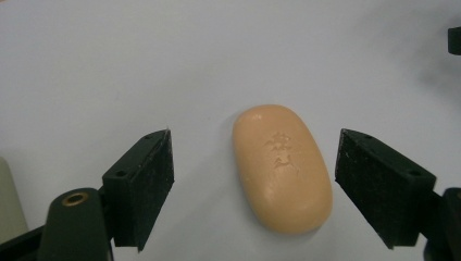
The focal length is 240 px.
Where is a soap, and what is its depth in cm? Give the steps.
Position in the image: (282, 166)
Edges: (260, 106), (302, 233)
Size in pixels = sqrt((302 - 260)**2 + (233 - 106)**2) = 134 px
True size ~ 8.8 cm
Distance = focal length * true size / size in pixels = 240 * 8.8 / 134 = 15.8 cm
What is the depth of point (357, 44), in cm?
24.5
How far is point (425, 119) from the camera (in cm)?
20.1
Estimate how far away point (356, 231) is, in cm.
15.3
